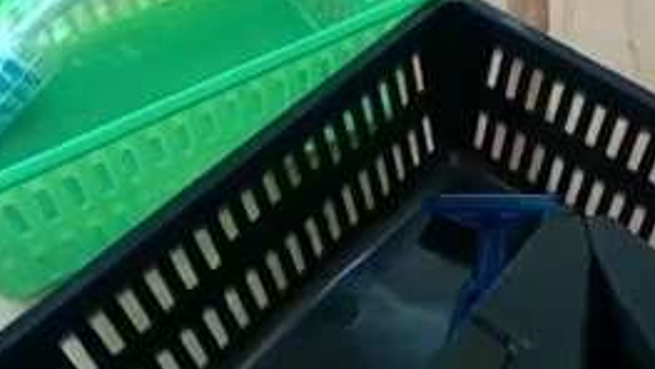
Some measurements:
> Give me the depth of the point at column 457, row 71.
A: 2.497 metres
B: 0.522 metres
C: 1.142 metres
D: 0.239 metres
D: 0.239 metres
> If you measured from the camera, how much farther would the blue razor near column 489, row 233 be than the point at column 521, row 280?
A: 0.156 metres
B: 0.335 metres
A: 0.156 metres
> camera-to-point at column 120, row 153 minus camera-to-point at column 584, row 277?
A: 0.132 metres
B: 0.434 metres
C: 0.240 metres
A: 0.132 metres
